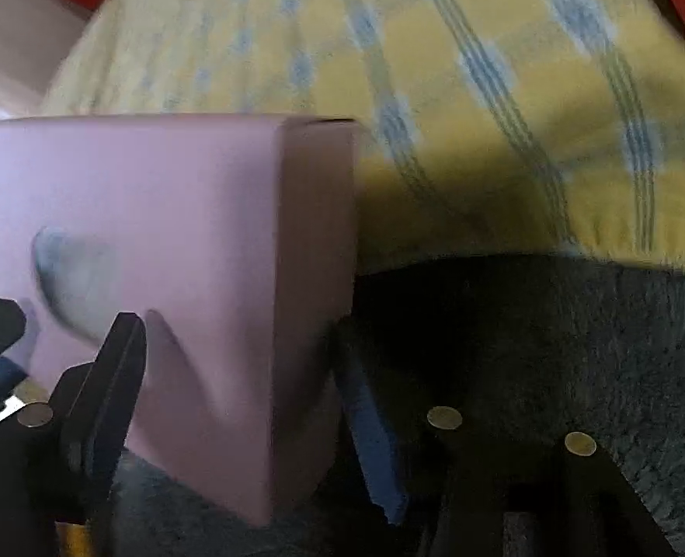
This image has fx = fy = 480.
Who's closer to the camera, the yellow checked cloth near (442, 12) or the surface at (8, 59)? yellow checked cloth near (442, 12)
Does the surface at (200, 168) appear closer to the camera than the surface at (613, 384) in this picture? yes
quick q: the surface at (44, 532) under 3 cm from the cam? no
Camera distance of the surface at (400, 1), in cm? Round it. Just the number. 14
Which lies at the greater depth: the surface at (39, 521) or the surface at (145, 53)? surface at (145, 53)
